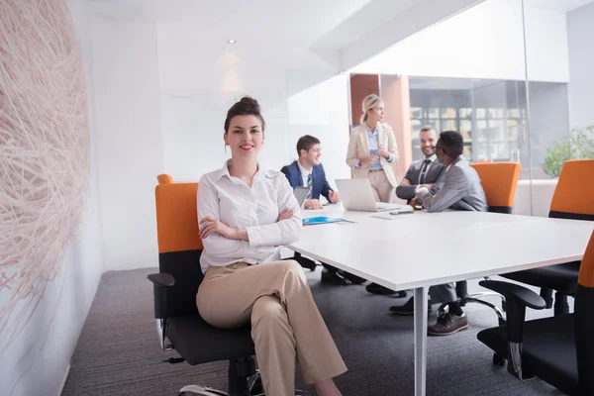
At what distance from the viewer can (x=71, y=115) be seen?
10.7ft

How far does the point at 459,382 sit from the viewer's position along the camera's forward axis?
2.21 metres

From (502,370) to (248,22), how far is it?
17.5 ft

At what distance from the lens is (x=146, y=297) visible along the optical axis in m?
4.30

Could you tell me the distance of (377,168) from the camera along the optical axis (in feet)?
17.3

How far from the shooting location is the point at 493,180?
3.23m

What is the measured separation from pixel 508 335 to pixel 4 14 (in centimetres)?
218

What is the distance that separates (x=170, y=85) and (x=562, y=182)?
18.2 feet

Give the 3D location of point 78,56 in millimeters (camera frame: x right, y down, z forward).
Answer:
(-1978, -1278, 3934)

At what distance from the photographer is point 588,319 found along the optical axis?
1.14m

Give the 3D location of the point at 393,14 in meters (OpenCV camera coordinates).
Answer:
(1.34, -2.55, 6.03)

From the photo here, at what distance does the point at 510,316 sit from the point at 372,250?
1.97 feet

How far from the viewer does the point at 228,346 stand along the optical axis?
1562mm

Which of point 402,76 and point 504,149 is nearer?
point 504,149

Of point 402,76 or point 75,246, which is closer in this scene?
point 75,246

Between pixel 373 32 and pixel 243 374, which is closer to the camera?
pixel 243 374

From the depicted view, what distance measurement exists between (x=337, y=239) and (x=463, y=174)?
1261mm

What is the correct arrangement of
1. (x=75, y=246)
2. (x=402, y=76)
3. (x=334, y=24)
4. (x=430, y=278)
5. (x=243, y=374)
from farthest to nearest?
(x=402, y=76) → (x=334, y=24) → (x=75, y=246) → (x=243, y=374) → (x=430, y=278)

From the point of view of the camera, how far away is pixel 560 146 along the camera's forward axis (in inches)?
199

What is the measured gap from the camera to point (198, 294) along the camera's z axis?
185cm

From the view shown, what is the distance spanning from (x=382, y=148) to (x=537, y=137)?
1.89 m

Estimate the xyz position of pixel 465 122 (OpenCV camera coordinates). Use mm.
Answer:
(2826, -1268, 7270)

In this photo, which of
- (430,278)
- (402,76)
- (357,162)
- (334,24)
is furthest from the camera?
(402,76)
